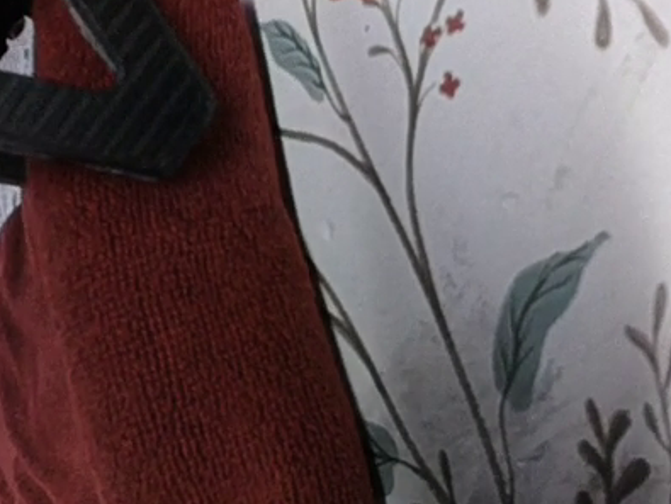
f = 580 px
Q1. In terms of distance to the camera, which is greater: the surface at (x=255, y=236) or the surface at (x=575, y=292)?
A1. surface at (x=255, y=236)

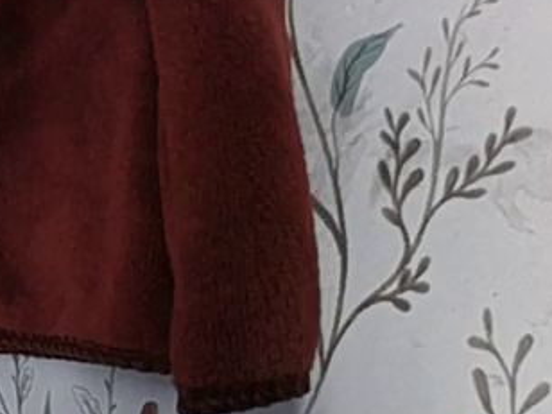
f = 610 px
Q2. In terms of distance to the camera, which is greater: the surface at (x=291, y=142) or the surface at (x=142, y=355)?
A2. surface at (x=142, y=355)

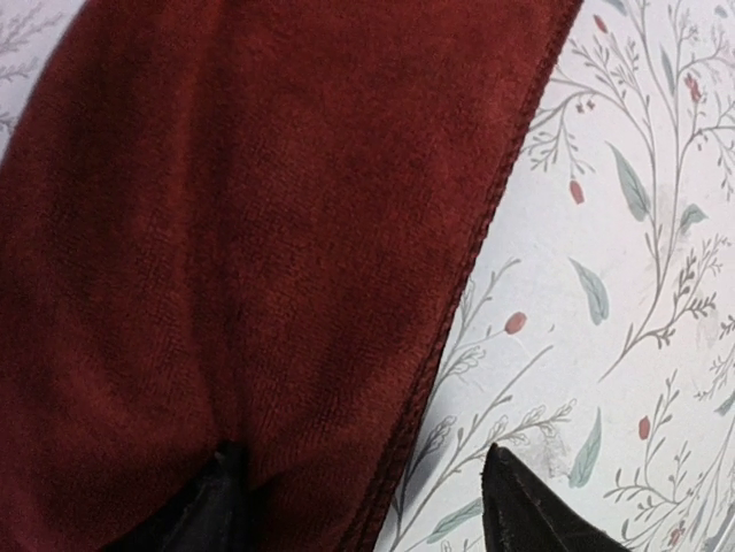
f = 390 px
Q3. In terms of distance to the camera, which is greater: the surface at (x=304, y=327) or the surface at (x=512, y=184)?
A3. surface at (x=512, y=184)

